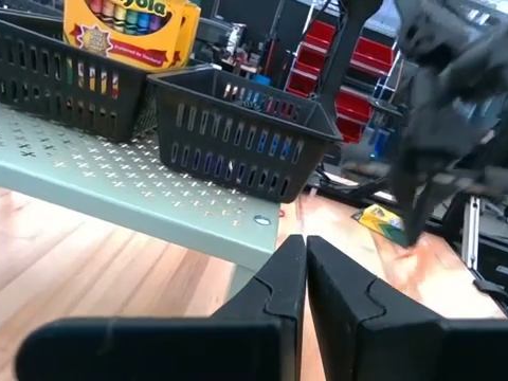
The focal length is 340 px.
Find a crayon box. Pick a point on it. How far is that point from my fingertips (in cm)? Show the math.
Where the fingertips would meet: pixel (307, 254), depth ≈ 11.0 cm
Crayon box: pixel (126, 30), depth ≈ 23.5 cm
Ahead = object depth − fingertip depth = 23.5 − 11.0 = 12.5 cm
Right of the fingertips ≈ -11.3 cm
Down from the fingertips ≈ -13.2 cm
Total distance = √(ahead² + right² + down²) = √(12.5² + (-11.3)² + (-13.2)²) = 21.4 cm
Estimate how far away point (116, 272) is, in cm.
33.5
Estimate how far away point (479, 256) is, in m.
0.72
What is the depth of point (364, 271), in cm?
7.8
